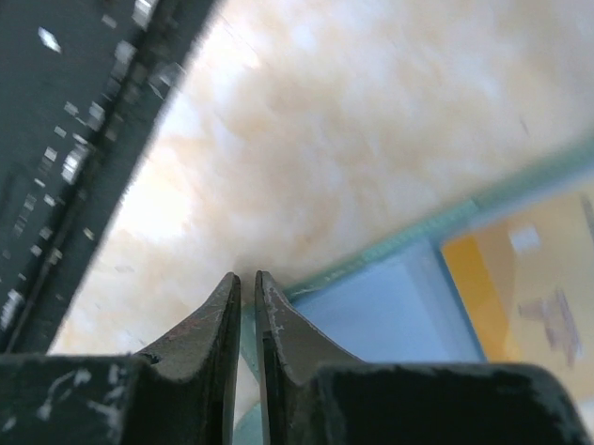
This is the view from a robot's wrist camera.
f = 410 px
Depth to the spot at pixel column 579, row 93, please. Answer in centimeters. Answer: approximately 14.3 cm
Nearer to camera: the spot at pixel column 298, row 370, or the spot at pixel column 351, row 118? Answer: the spot at pixel column 298, row 370
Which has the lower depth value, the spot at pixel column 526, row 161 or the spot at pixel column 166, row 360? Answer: the spot at pixel column 166, row 360
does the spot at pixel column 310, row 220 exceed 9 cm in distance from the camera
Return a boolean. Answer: true
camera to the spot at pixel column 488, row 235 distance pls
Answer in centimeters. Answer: approximately 15.0 cm
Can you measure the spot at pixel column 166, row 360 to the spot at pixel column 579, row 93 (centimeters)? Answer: approximately 15.4 cm
